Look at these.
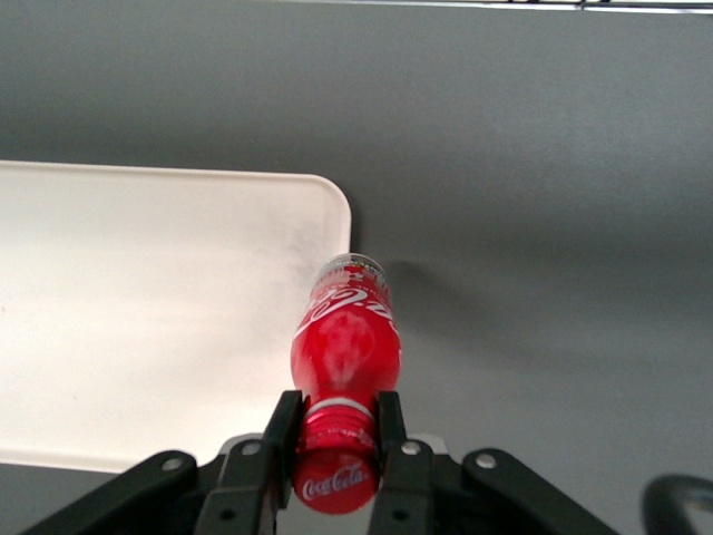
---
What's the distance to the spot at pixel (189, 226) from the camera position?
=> 358 mm
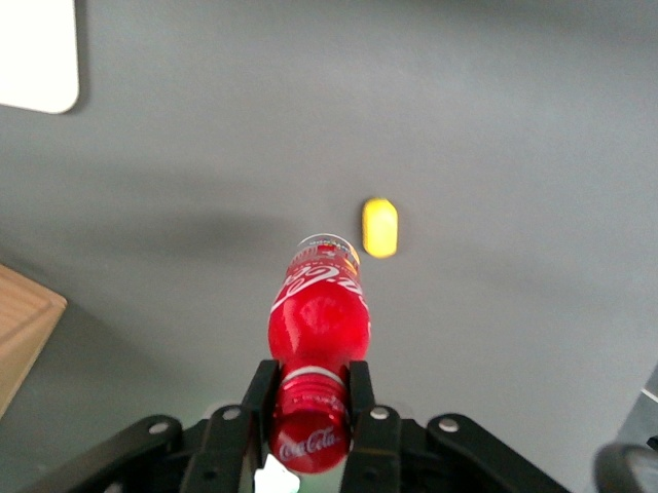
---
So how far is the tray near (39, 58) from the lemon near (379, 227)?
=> 460 mm
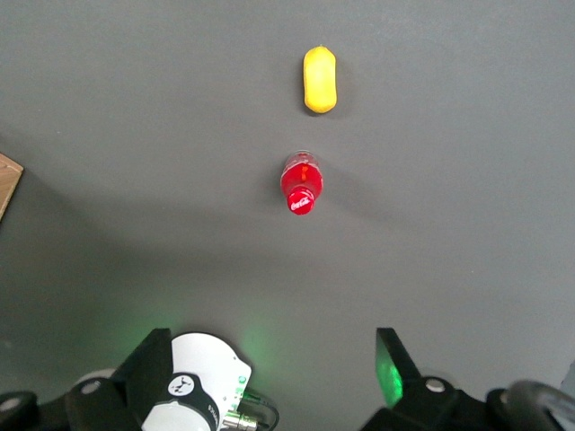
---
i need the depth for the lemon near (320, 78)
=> 443 mm
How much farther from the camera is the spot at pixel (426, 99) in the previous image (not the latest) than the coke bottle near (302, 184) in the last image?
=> 137 mm
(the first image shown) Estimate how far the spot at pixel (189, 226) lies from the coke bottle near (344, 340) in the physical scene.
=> 247 mm
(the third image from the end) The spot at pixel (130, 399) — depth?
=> 375 mm
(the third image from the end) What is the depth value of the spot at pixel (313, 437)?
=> 123 mm
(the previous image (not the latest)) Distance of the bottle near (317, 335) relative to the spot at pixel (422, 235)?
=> 446 mm
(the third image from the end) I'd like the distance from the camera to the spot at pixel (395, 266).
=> 352 mm
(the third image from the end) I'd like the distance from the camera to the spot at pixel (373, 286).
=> 216 mm
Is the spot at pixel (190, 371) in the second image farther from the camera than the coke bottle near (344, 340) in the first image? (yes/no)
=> yes
